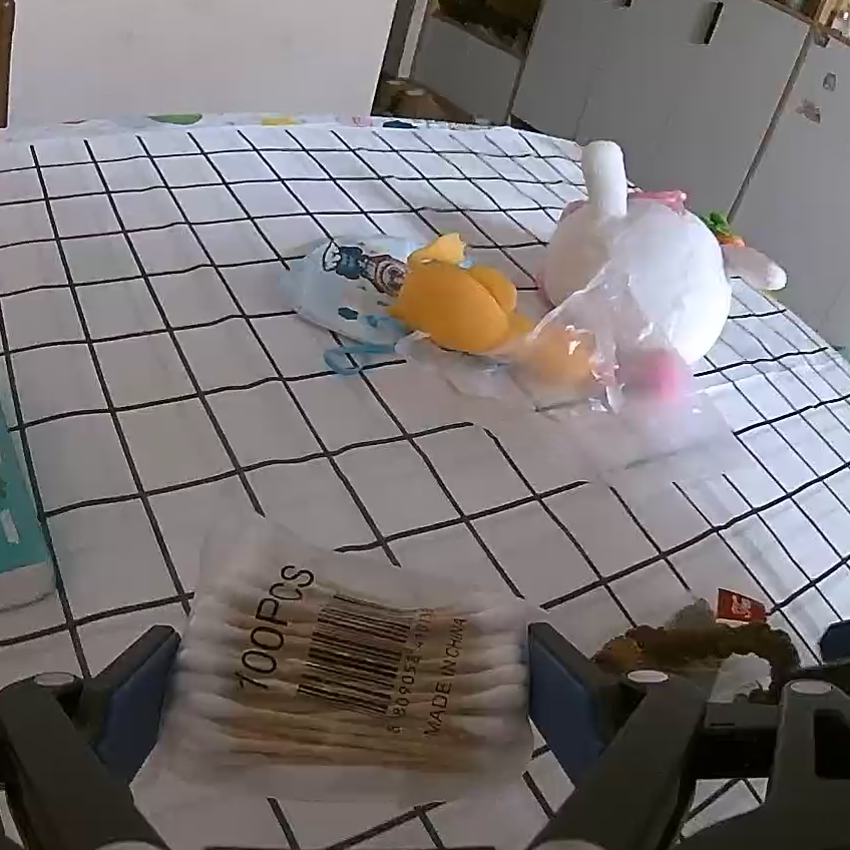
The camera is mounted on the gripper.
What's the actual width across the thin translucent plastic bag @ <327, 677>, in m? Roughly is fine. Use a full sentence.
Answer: Side to side, the width of the thin translucent plastic bag @ <327, 677> is about 0.07 m.
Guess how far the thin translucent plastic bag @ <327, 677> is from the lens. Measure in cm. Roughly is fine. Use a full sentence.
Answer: Relative to the camera, the thin translucent plastic bag @ <327, 677> sits at a depth of 14 cm.
